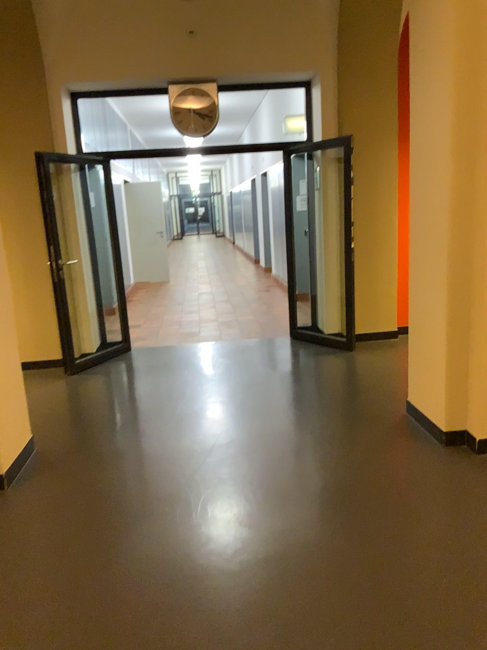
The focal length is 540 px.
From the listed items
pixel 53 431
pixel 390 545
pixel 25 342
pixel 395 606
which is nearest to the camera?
pixel 395 606

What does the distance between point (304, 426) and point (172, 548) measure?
4.75ft

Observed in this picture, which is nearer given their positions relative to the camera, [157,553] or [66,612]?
[66,612]

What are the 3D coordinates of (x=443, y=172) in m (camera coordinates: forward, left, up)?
(2.86, -1.07, 0.77)

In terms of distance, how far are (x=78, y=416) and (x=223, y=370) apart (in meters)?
1.41

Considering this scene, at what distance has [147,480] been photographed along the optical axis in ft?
9.78

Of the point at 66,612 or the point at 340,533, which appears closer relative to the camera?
the point at 66,612

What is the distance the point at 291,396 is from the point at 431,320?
1405mm

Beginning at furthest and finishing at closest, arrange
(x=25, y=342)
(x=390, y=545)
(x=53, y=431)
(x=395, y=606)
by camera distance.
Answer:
1. (x=25, y=342)
2. (x=53, y=431)
3. (x=390, y=545)
4. (x=395, y=606)

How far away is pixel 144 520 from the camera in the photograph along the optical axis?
2582 mm

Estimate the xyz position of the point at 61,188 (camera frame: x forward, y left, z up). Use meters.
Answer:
(4.93, 1.66, 1.19)

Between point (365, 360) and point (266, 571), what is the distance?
2.99 m

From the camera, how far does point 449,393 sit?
3.05 metres

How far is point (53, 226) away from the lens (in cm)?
482

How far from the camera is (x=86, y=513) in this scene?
2.68 meters

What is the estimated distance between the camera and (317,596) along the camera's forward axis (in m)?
2.02

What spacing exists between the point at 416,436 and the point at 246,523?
1330 mm

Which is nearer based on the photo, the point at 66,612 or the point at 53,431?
the point at 66,612

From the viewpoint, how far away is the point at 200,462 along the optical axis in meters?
3.16

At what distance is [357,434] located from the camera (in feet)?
11.2

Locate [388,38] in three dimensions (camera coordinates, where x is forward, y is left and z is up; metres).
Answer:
(4.15, -1.12, 2.15)

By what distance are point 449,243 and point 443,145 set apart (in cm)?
52

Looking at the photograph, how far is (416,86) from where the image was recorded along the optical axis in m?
3.17
